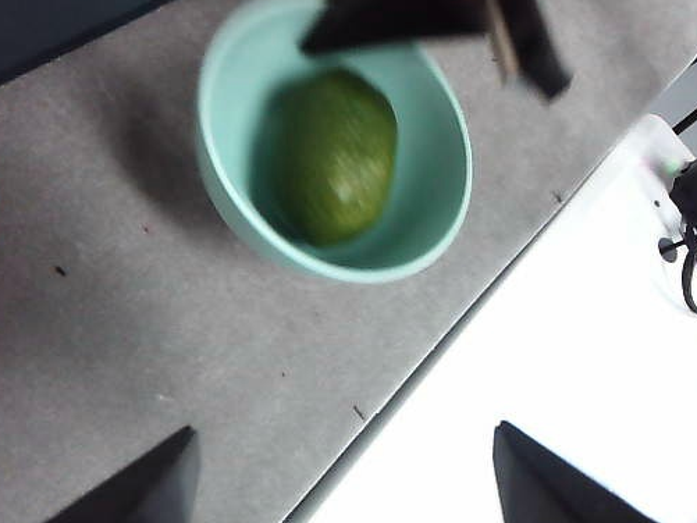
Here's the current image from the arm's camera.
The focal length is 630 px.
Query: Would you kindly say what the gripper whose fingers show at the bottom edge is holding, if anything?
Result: It does not appear to be holding anything, as its fingers are spread apart with nothing between them.
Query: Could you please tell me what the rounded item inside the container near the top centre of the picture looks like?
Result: A green fruit, likely an avocado
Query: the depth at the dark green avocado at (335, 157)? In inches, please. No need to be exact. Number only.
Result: 11
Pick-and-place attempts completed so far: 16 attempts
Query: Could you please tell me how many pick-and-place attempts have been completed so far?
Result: 16 attempts
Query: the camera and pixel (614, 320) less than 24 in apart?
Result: Yes
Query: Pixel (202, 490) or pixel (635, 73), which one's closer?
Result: pixel (202, 490)
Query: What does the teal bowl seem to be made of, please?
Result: It seems to be made of smooth plastic.
